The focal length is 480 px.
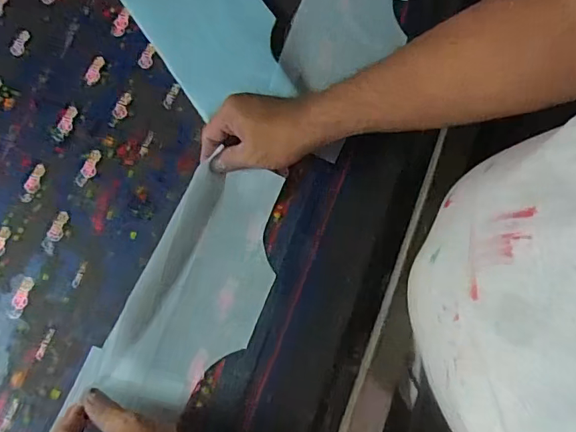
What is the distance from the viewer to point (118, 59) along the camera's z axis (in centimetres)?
58.5

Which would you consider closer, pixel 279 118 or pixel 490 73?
pixel 490 73

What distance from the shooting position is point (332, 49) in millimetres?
565

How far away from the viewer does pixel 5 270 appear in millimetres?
534

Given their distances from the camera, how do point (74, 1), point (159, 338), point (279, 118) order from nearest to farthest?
point (279, 118) → point (159, 338) → point (74, 1)

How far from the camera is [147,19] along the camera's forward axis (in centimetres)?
57.5

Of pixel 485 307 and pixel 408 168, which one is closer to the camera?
pixel 485 307

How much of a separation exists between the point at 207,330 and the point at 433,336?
0.239 metres

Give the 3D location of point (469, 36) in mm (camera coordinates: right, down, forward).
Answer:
(146, -144, 375)

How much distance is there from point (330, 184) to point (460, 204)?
7.45 inches

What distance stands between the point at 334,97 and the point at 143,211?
247 mm

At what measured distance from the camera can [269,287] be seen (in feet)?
1.726

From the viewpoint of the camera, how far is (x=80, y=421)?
1.459 ft

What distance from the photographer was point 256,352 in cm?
51.1

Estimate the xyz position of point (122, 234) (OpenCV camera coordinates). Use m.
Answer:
(-0.180, 0.020, 0.534)

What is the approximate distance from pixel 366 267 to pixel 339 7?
319 millimetres

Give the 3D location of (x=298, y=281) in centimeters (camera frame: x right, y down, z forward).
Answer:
(1.2, 7.2, 53.6)

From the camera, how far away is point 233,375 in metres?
0.501

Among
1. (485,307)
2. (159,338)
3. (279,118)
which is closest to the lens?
(485,307)

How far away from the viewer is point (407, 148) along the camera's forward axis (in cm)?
54.3

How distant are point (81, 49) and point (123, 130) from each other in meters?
0.125

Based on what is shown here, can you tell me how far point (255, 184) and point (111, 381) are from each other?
0.789ft
